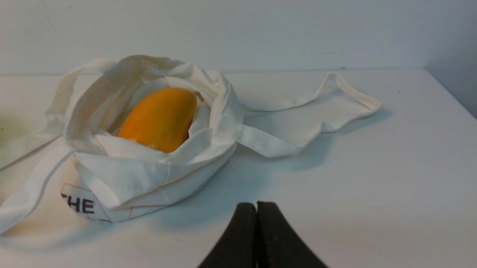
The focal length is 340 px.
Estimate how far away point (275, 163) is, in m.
0.361
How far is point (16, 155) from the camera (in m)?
0.371
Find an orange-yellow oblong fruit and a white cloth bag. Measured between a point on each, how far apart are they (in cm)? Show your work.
Orange-yellow oblong fruit: pixel (160, 119), depth ≈ 32.8 cm
White cloth bag: pixel (149, 175), depth ≈ 25.7 cm
Difference across the image ≈ 4.8 cm
Depth difference = 32.8 − 25.7 = 7.1 cm
Distance = √(difference across the image² + depth difference²) = √(4.8² + 7.1²) = 8.6 cm
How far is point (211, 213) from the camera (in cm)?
30.8
